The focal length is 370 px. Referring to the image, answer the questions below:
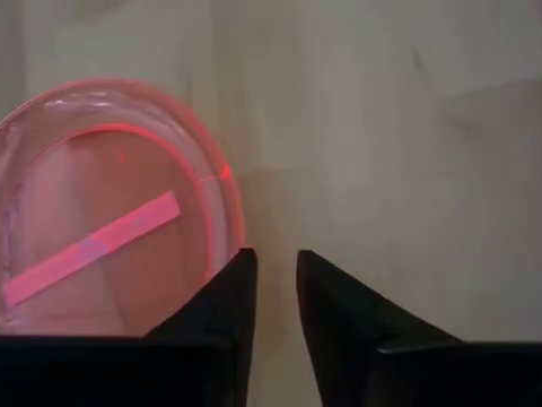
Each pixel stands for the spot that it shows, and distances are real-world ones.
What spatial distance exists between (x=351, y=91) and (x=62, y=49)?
0.16 meters

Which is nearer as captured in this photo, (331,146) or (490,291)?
(490,291)

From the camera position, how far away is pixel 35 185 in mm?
170

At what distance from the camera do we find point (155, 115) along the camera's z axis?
16.2cm

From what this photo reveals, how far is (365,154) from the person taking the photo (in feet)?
0.49

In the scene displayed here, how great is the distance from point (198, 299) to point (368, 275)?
85mm

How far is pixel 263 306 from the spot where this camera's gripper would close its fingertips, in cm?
4.1

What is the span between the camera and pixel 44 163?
0.17 meters

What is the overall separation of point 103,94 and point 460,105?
0.15 m

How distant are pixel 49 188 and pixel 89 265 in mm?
45

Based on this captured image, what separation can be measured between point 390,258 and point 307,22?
109mm

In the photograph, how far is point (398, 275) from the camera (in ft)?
0.45

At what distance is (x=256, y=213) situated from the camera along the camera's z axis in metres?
0.15

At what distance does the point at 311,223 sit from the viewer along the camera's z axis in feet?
0.48

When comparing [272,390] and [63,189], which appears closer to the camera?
[272,390]

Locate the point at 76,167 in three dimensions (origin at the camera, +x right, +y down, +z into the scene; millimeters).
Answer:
(-92, -17, 167)

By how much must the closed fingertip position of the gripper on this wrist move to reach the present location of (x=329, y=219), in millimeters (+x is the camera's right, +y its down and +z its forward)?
(19, -14, 37)

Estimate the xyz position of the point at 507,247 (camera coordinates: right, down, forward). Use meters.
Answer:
(0.083, 0.015, 0.133)

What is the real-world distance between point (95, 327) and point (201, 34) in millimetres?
143

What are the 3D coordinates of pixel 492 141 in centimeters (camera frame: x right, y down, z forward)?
(8.2, -2.3, 14.0)

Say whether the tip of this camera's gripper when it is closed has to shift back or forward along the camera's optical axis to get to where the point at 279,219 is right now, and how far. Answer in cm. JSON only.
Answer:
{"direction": "forward", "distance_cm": 4.1}

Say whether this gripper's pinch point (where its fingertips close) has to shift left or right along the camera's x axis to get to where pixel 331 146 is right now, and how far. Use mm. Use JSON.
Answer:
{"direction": "right", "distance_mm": 21}

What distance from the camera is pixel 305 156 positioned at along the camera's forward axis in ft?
0.50

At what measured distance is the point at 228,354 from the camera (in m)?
0.05

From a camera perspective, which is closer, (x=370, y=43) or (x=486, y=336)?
(x=486, y=336)
